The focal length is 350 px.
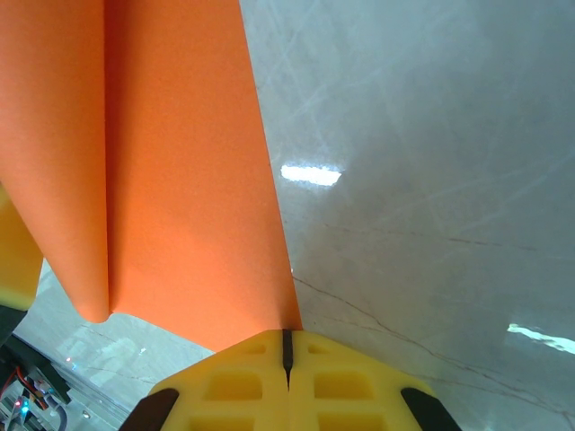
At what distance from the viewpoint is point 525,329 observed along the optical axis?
0.185 feet

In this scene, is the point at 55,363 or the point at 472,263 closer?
the point at 472,263

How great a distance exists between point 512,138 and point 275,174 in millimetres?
37

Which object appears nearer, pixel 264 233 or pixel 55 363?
pixel 264 233

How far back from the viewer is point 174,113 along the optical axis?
0.228ft

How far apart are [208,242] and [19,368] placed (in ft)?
1.370

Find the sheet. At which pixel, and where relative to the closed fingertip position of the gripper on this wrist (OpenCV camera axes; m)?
[171,162], offset (-0.026, -0.047, -0.015)

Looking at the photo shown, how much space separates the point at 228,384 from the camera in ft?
0.235

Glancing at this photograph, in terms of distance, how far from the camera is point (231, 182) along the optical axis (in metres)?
0.073

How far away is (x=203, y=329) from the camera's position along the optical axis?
0.386 feet

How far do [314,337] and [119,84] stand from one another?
71 millimetres

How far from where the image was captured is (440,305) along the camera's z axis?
0.062 m

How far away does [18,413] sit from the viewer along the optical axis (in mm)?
418

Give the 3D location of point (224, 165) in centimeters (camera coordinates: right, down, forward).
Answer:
(-1.2, -1.0, 7.1)

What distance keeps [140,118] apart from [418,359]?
77mm

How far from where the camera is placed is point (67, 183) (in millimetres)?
81

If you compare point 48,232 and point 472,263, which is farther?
point 48,232

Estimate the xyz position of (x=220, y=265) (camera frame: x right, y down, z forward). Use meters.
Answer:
(-0.016, 0.013, 0.091)
